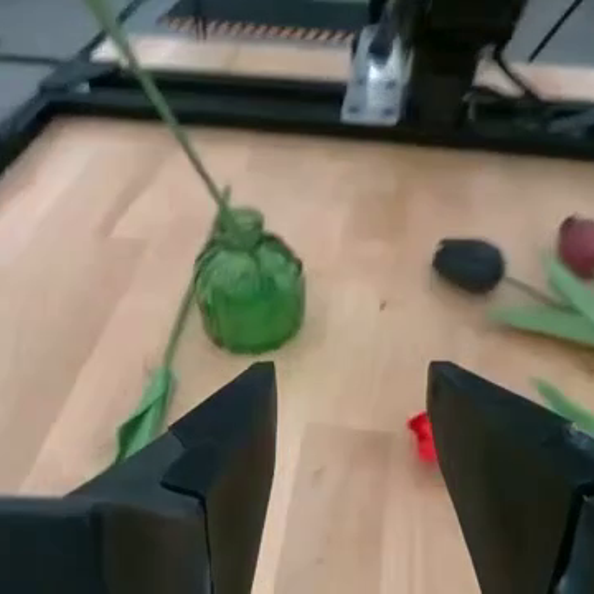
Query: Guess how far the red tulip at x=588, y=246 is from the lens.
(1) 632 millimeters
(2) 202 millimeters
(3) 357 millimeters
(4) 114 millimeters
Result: (3) 357 millimeters
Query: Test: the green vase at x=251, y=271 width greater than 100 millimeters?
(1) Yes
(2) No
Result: (2) No
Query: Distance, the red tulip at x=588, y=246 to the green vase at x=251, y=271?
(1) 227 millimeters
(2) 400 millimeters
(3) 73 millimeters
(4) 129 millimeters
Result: (1) 227 millimeters
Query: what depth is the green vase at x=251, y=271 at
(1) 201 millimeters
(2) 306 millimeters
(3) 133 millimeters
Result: (2) 306 millimeters
